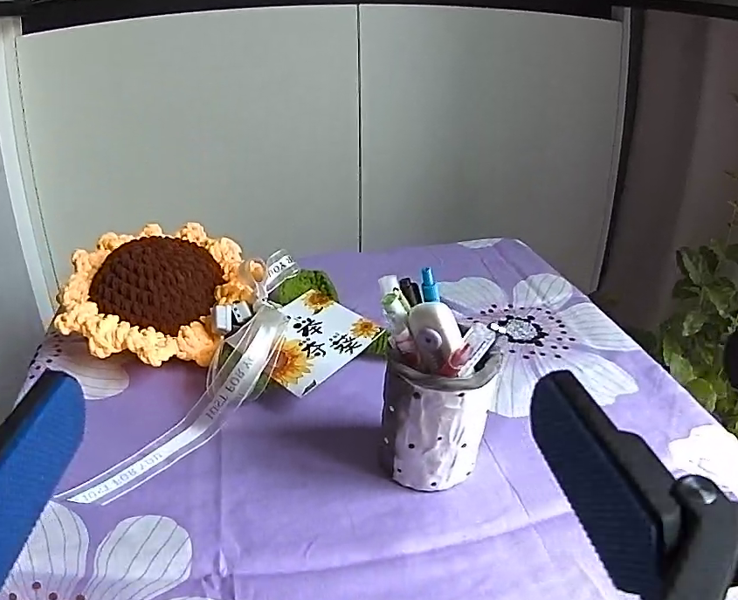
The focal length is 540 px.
Which one is less deep in the scene, the surface at (458, 597) or the crocheted sunflower @ (154, 293)? surface at (458, 597)
Camera distance of the card @ (320, 341)? Use inches. Round it. Digits only. 18
What's the depth to the purple flowered tablecloth @ (312, 542)? Use inches. Round it. Digits only. 12
So how far away from us is the correction tape @ (434, 329) in this picture? Use inches. Round it. Digits only. 12
How far from the camera would you say the surface at (603, 88) is? Use inches. Round it. Digits only. 35
